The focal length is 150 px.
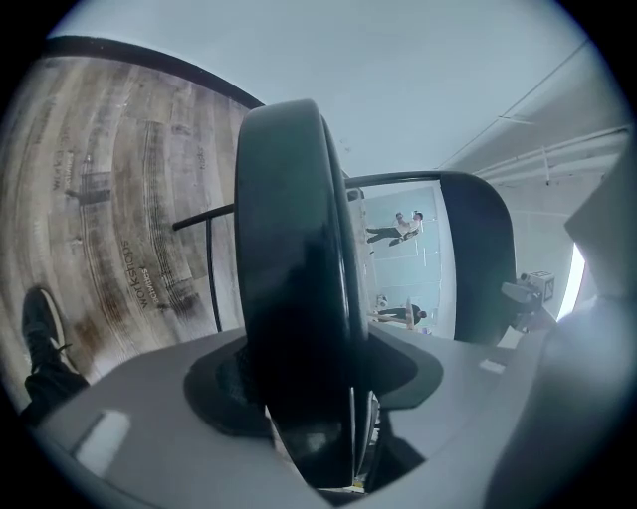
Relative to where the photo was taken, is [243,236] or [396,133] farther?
[396,133]

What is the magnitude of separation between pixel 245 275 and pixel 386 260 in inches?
201.86

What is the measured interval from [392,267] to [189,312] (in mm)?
5117

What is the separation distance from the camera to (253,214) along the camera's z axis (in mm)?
74

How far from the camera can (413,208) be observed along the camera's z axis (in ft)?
13.33

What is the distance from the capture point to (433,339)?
0.07 metres

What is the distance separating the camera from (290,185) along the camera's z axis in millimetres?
76

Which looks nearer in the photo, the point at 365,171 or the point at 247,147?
the point at 247,147

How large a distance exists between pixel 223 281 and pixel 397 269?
5.03 metres

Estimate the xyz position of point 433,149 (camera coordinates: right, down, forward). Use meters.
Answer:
(1.738, -1.518, 1.653)

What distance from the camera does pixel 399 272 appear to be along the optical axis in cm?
452.0

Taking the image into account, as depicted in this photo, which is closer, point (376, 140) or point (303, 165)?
point (303, 165)

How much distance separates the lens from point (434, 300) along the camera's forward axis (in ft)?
13.53

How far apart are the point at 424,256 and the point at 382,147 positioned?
390.8 centimetres

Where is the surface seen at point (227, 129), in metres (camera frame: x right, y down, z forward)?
(-0.424, -0.579, 0.536)

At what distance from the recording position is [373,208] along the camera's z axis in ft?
14.89

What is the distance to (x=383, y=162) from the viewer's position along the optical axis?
2.18 m

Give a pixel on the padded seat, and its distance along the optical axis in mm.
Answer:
(294, 250), 74 mm
